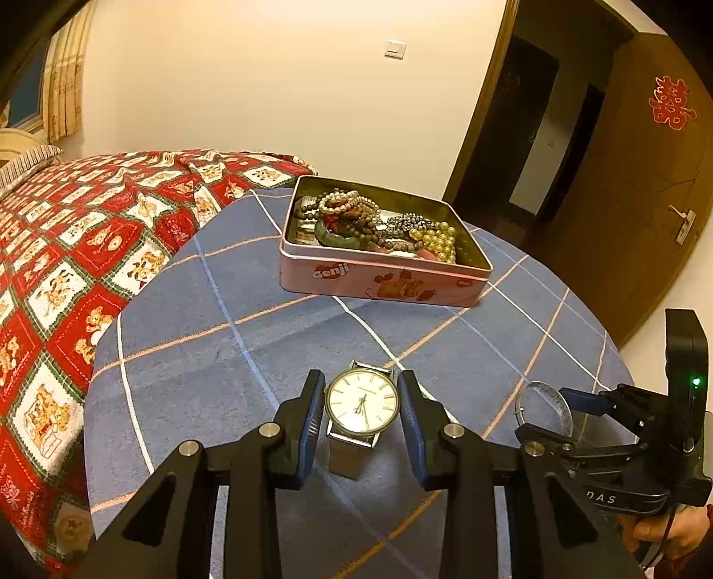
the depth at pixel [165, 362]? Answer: ~5.9in
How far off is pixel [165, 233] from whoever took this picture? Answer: ~9.9in
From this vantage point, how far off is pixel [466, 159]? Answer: ~45.8in
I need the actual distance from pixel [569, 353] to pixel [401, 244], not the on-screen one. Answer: ~9.4in
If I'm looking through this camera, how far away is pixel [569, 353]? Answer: ~9.8in
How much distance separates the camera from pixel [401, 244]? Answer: ~11.5in
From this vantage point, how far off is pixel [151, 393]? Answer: ~5.1in
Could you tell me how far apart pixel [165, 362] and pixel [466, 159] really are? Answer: ~57.0in
